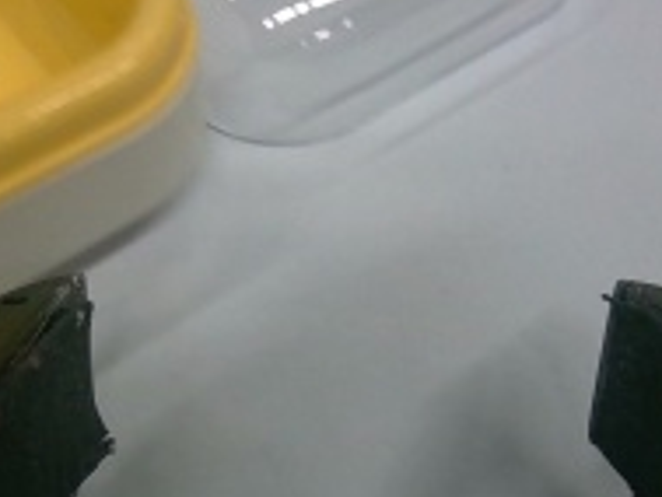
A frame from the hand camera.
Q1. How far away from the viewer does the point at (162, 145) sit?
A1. 11.8 centimeters.

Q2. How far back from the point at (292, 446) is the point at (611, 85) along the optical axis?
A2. 4.5 centimeters.

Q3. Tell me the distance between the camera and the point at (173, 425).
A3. 11.4 centimeters.

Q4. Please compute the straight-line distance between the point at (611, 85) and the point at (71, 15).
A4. 10.5 centimeters.

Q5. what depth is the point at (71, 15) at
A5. 13.6 centimeters.

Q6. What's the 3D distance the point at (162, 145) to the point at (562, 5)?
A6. 10.0 centimeters.

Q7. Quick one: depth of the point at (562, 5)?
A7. 17.2 centimeters.

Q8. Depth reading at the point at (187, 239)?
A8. 13.3 centimeters.

